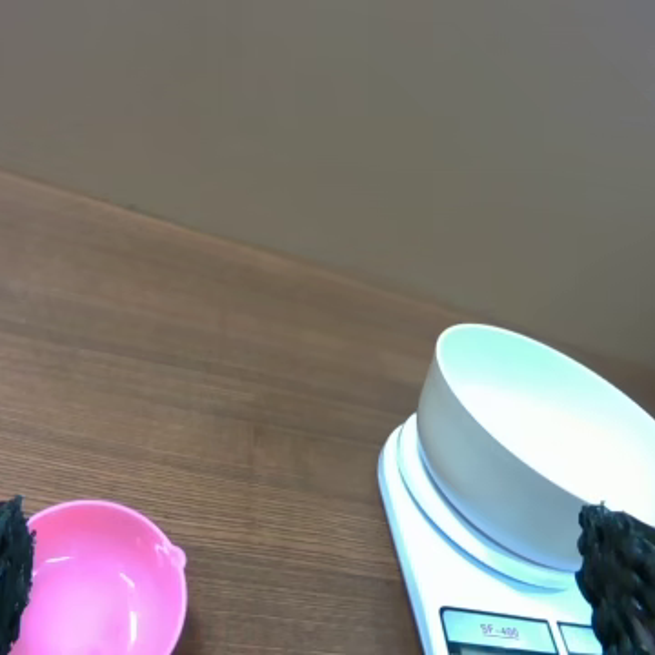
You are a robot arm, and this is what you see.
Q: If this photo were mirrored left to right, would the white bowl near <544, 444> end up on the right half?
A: No.
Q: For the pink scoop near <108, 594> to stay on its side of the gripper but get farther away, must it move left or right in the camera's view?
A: Left.
